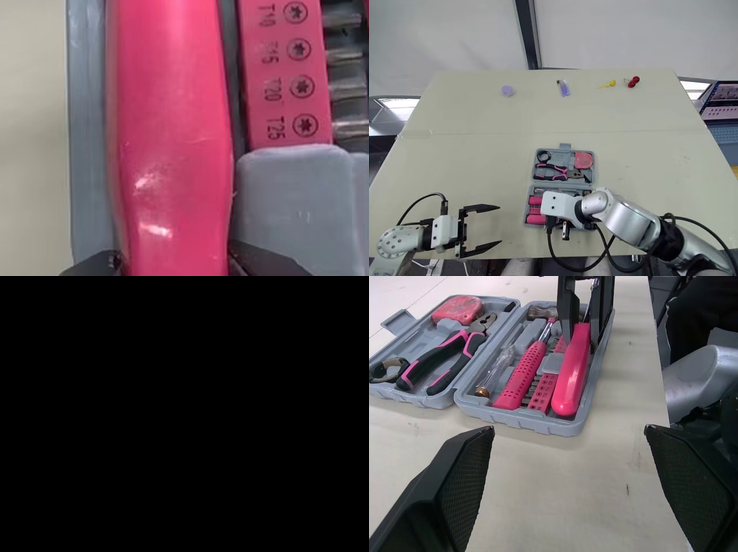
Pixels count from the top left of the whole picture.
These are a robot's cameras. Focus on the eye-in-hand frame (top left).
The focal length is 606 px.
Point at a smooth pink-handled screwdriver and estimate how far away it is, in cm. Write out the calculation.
Location: (169, 105)
Edges: (121, 246), (226, 238)
Span in the image = sqrt((226 - 121)**2 + (246 - 238)**2) = 105 px
True span ~ 1.6 cm
Depth = focal length * true span / span in the image = 606 * 1.6 / 105 = 9.2 cm
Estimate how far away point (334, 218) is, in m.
0.113
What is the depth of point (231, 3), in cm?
12.8
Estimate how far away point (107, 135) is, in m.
0.102
